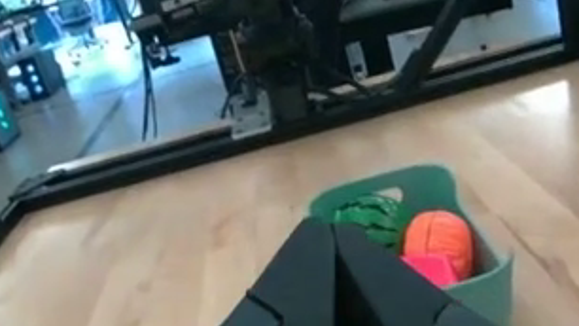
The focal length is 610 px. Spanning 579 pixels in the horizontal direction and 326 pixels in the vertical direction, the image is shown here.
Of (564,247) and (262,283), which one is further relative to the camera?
(564,247)

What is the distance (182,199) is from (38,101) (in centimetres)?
508.3

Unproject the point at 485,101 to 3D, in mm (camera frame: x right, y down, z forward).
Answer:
(225, -71, 707)

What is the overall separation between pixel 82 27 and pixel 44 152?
54.16 inches

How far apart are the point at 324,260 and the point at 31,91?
5.25 meters

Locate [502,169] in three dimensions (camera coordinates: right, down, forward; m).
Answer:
(0.186, 0.005, 0.539)

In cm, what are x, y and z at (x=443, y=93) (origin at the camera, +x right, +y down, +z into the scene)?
(19.0, -8.6, 76.0)

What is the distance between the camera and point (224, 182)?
69.0 centimetres

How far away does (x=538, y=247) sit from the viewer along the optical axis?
417mm

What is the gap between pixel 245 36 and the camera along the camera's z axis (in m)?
0.71

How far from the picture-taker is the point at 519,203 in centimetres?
47.7

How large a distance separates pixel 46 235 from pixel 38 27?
458.9 cm

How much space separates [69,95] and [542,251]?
5340 mm

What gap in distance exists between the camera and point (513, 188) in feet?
1.65

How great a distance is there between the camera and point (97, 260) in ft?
1.92

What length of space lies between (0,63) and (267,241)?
476.4cm

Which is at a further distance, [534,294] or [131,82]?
[131,82]

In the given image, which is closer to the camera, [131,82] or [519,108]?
[519,108]

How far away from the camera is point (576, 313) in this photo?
35.0 centimetres

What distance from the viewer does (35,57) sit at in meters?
4.78

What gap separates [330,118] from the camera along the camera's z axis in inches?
29.93

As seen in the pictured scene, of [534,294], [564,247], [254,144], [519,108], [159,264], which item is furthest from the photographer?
[254,144]

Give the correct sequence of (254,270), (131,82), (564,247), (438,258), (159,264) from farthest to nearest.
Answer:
1. (131,82)
2. (159,264)
3. (254,270)
4. (564,247)
5. (438,258)
